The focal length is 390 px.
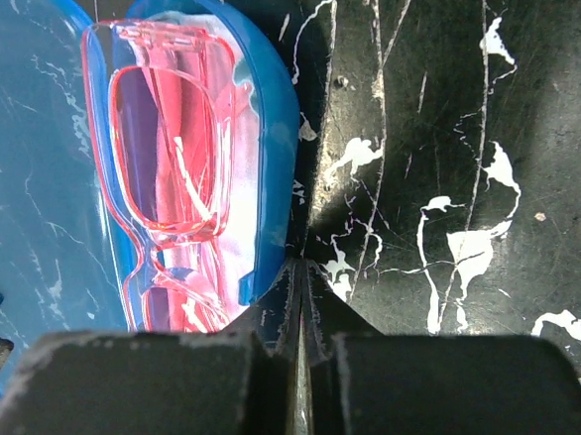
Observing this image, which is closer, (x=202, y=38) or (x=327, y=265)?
(x=202, y=38)

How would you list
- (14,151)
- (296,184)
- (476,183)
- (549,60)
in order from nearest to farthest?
1. (549,60)
2. (476,183)
3. (296,184)
4. (14,151)

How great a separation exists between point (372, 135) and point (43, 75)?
13.5 centimetres

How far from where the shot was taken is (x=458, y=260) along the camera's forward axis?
4.97 inches

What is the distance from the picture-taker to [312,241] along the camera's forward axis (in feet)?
0.477

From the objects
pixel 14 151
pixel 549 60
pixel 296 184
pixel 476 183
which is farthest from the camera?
pixel 14 151

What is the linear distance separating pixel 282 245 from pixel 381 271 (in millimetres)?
38

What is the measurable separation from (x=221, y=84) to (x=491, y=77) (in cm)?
7.1

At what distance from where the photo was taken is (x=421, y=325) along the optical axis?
5.63 inches

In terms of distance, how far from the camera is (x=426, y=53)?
0.103 m

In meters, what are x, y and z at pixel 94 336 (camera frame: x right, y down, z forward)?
(-0.017, 0.010, 0.034)

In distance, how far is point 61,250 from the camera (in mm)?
211

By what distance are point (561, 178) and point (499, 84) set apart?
0.104 feet

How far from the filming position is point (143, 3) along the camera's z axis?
12.1cm

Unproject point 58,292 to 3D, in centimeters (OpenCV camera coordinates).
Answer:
(-13.7, 4.5, 23.2)

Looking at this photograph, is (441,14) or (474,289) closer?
(441,14)

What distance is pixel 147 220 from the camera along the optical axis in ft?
0.421

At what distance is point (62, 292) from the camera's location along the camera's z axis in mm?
231

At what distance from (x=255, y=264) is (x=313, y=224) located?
0.029 meters

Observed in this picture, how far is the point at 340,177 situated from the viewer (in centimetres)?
12.9

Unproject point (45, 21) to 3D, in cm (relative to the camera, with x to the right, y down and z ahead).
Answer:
(-9.1, -7.3, 14.6)

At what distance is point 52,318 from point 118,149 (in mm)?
185
